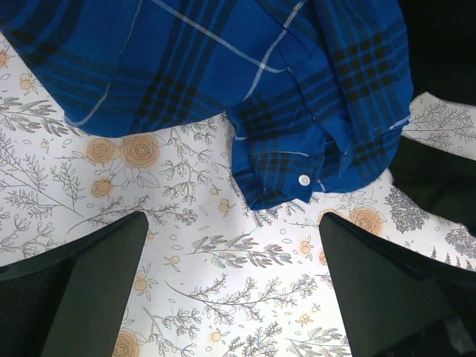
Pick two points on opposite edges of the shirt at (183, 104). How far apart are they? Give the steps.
Physical size: about 24.8 cm
Edges: (59, 104), (408, 104)
Size in pixels = 408 - 59 = 349 px
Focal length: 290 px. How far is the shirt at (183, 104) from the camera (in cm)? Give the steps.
Depth = focal length * physical size / size in pixels = 290 * 24.8 / 349 = 20.6 cm
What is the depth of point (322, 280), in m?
0.313
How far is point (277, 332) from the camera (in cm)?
30.2
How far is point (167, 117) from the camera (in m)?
0.229
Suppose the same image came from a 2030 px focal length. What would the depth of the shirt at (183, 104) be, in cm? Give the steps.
Depth = focal length * physical size / size in pixels = 2030 * 24.8 / 349 = 144.3 cm
